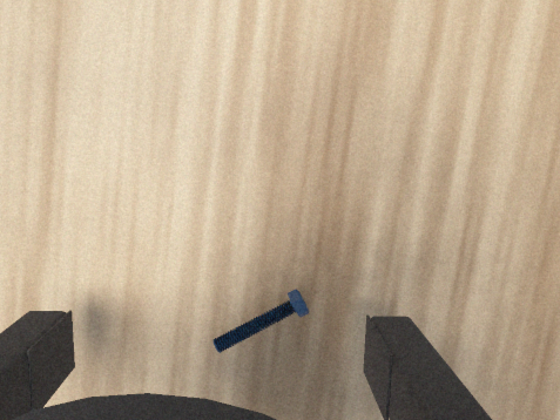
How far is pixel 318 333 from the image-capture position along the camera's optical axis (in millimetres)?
161

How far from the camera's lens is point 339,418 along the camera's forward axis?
0.165 metres

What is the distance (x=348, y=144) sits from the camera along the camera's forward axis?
0.504ft

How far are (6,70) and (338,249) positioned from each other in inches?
4.44

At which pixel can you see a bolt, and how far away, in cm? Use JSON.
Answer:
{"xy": [263, 322], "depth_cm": 15.3}

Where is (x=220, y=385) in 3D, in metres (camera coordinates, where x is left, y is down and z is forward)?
(0.020, 0.057, 0.161)

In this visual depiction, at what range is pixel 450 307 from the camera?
0.531 feet

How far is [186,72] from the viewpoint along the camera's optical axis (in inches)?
5.84

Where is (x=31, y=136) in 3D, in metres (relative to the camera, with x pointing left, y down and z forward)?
(0.075, -0.022, 0.148)

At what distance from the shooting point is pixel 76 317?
15.6 cm

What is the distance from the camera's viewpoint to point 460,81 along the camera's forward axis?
0.502ft

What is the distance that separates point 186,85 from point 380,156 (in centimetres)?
6.2

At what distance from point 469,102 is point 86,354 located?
0.143m

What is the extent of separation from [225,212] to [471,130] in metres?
0.079

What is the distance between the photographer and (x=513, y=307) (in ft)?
0.534
